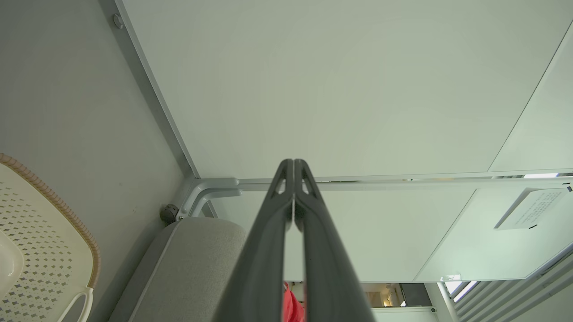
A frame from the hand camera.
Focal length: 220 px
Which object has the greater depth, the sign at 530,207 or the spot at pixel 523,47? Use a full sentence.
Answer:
Given the sign at 530,207 and the spot at pixel 523,47, the farther one from the lens is the sign at 530,207.
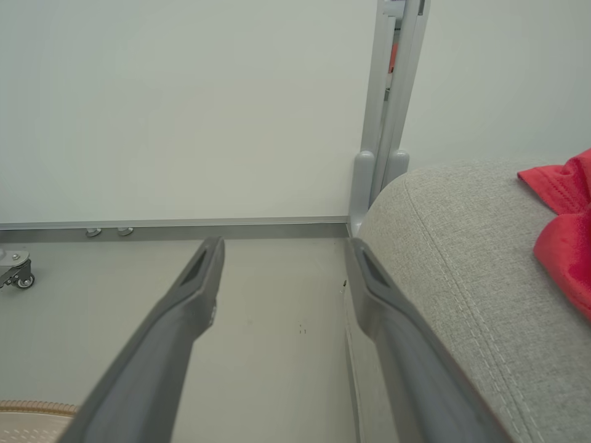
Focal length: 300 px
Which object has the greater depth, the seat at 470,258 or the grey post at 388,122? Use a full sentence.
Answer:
Given the seat at 470,258 and the grey post at 388,122, the farther one from the lens is the grey post.
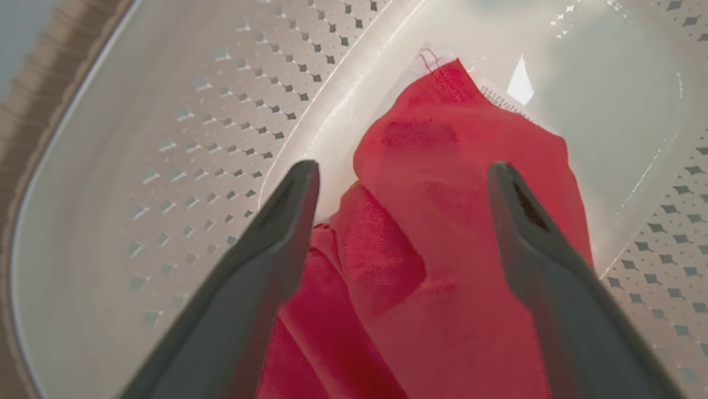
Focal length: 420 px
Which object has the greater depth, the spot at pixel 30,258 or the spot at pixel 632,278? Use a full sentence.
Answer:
Given the spot at pixel 30,258 and the spot at pixel 632,278, the farther one from the lens is the spot at pixel 632,278.
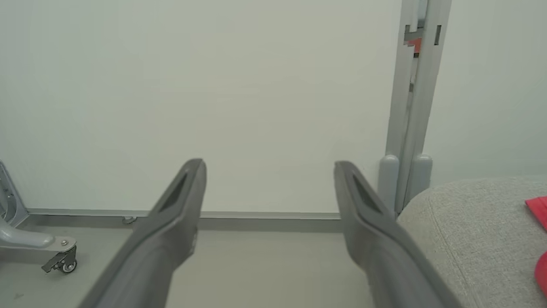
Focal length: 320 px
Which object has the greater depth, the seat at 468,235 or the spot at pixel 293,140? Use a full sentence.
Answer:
Given the seat at 468,235 and the spot at pixel 293,140, the farther one from the lens is the spot at pixel 293,140.
